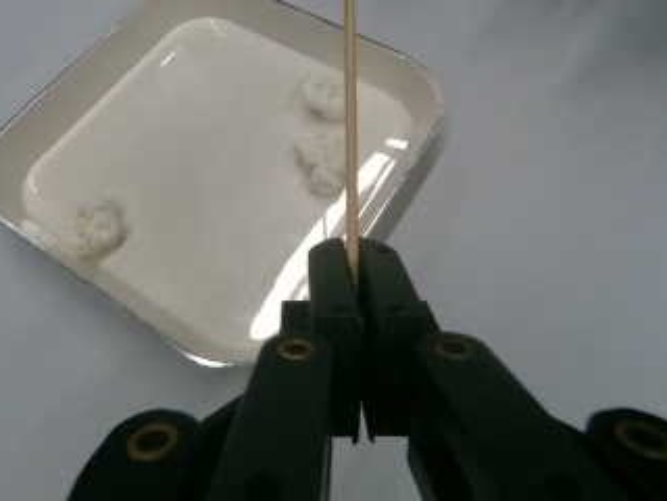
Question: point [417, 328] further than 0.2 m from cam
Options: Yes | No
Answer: No

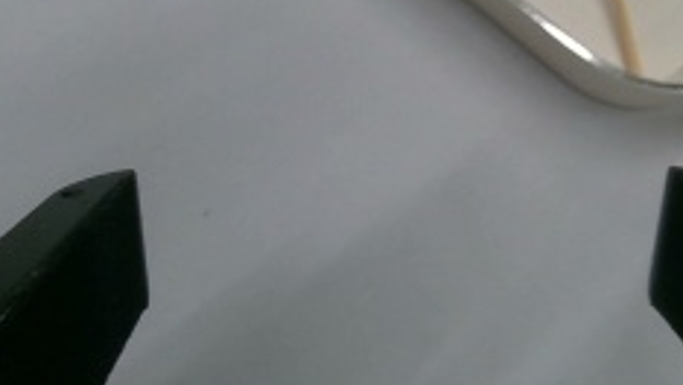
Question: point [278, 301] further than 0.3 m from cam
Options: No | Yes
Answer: No

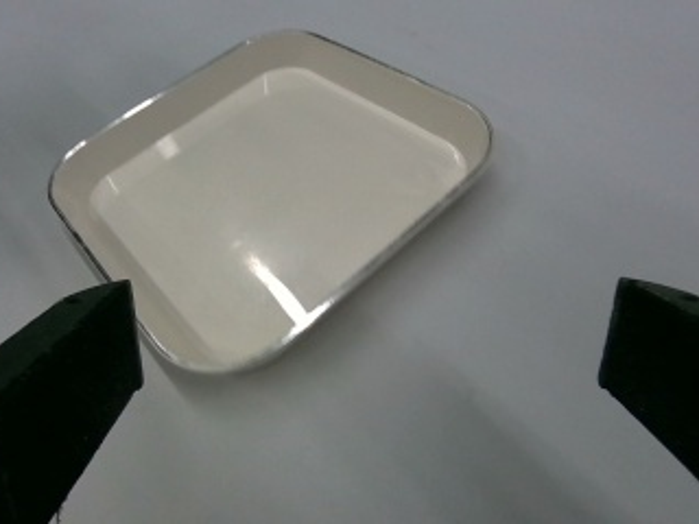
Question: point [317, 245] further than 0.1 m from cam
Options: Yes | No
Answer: Yes

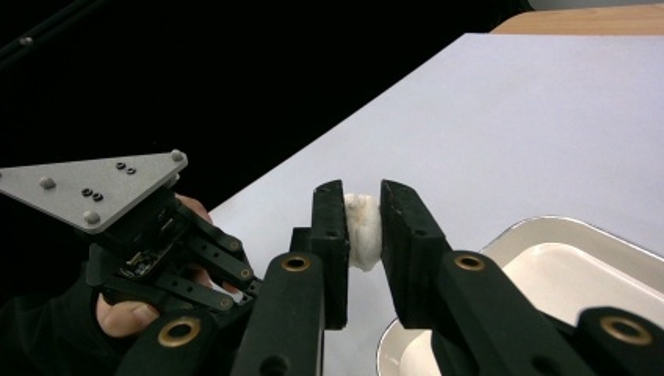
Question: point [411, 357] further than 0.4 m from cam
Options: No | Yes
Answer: No

